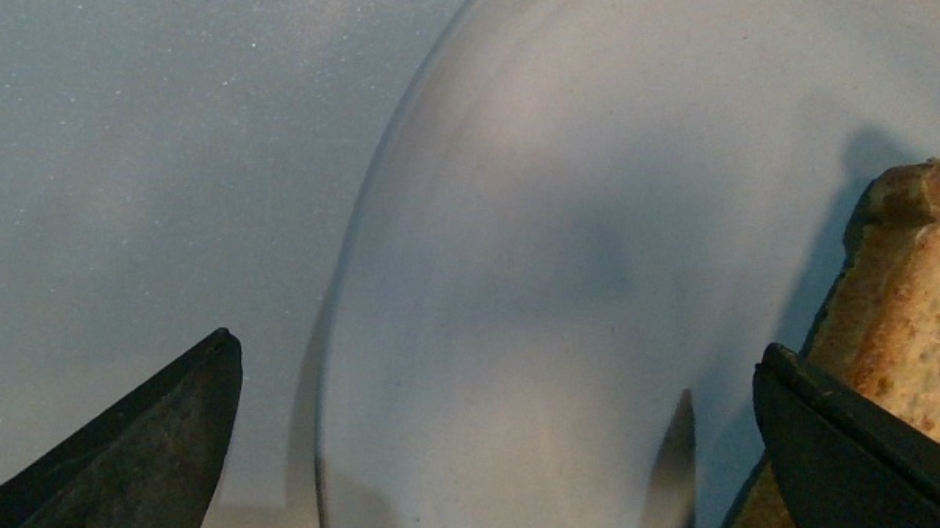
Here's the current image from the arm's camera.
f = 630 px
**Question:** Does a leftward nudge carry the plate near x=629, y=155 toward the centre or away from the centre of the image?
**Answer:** toward the centre

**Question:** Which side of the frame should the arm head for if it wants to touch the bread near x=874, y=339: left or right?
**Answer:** right

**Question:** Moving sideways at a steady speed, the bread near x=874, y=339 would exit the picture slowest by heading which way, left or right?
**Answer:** left

